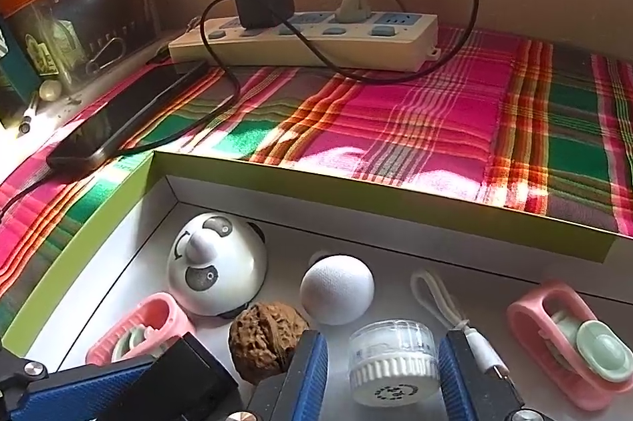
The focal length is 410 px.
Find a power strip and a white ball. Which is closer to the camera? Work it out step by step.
Power strip: at (371, 51), depth ≈ 28.3 cm
White ball: at (337, 289), depth ≈ 13.3 cm
Depths: 13.3 < 28.3
Answer: white ball
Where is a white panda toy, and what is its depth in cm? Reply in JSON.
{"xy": [216, 271], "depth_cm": 14.7}
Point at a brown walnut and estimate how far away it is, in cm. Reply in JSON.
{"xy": [265, 349], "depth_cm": 12.0}
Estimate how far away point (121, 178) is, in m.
0.229
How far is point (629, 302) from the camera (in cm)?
13.9
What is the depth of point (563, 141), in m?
0.222
